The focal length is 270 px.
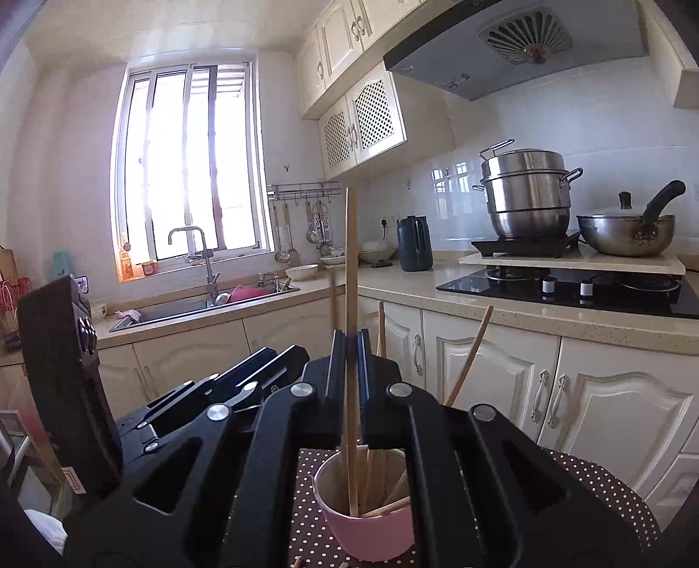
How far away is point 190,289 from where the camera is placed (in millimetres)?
1287

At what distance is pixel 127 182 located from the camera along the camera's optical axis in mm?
1158

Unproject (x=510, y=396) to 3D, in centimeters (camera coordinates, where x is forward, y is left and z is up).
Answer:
(54.3, -41.1, -31.5)

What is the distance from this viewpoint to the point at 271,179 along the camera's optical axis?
5.032ft

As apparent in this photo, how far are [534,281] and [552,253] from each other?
11.1 centimetres

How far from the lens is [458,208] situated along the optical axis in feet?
4.360

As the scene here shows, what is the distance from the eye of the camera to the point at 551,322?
438mm

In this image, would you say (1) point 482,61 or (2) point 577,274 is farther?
(1) point 482,61

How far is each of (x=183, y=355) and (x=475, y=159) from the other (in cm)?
154.5

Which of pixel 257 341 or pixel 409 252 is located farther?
pixel 409 252

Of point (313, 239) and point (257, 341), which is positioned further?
point (313, 239)

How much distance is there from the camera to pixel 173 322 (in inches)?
31.25

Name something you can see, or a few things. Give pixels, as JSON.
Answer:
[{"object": "pink cup", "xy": [371, 528]}, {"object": "sink", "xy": [197, 306]}]

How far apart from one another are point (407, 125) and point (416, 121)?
8.0 centimetres

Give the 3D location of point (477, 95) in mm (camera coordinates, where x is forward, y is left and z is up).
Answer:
(939, -591, 821)

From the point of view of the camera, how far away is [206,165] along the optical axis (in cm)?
141.7

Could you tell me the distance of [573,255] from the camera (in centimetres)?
57.8

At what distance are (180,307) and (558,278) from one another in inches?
64.68
